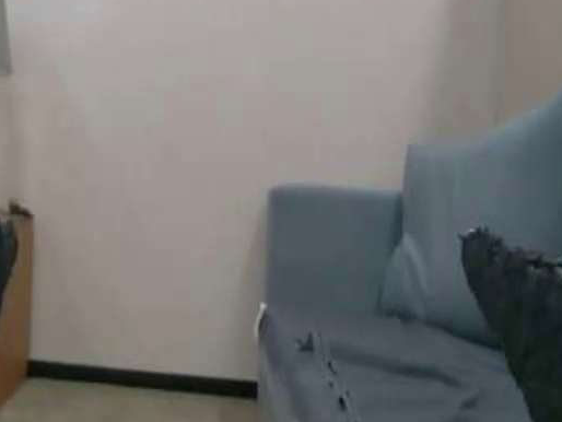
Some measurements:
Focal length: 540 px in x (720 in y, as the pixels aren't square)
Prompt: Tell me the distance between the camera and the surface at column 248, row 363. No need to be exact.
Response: The surface at column 248, row 363 sits about 190 cm away.

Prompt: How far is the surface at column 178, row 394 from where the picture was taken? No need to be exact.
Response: It's roughly 184 cm from the lens.

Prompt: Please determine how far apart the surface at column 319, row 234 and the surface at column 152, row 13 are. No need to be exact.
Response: ~82 cm

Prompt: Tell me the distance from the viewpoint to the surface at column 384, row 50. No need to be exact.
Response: 197 cm or so.

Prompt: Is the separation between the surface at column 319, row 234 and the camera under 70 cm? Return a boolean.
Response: False

